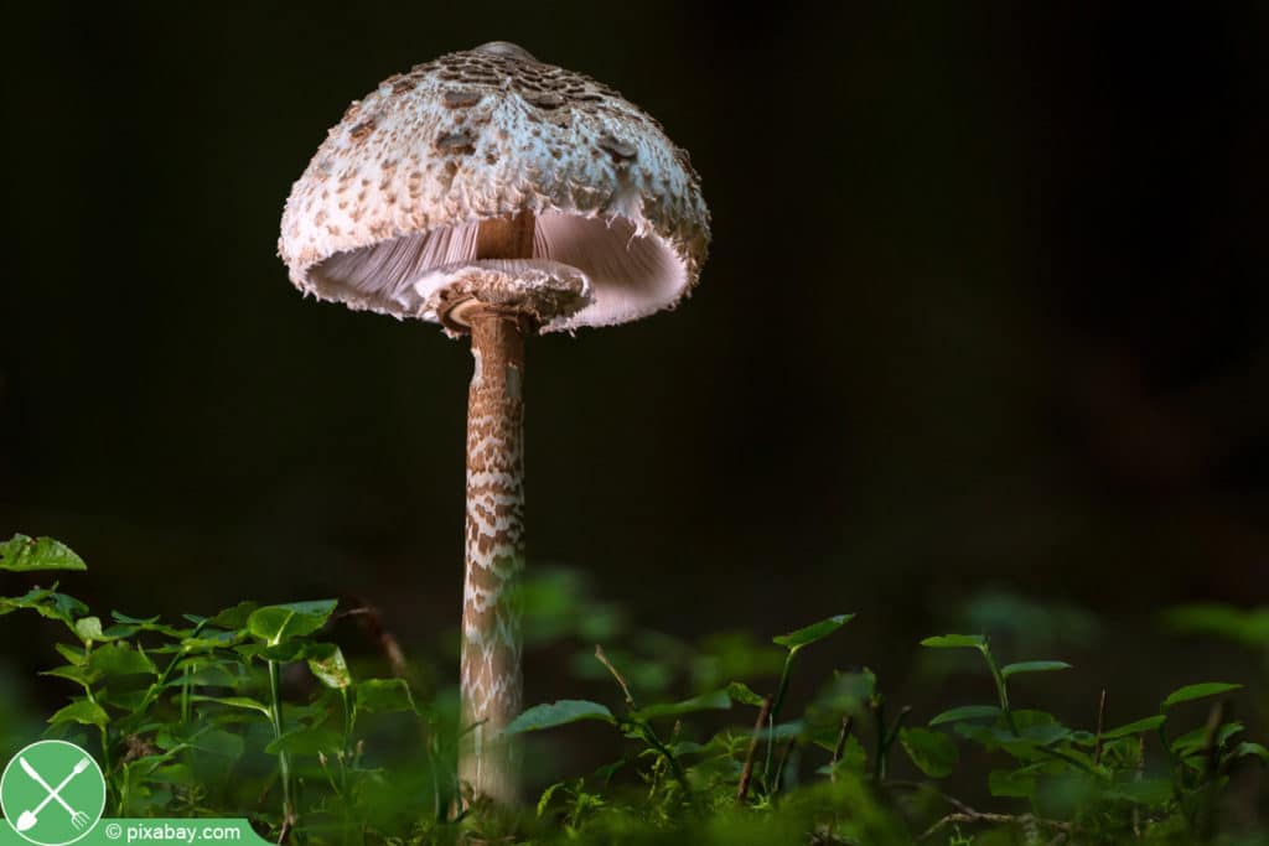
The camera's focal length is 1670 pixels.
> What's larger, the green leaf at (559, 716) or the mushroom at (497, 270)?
the mushroom
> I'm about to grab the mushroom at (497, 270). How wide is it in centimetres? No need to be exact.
15 cm
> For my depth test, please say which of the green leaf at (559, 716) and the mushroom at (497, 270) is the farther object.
the mushroom
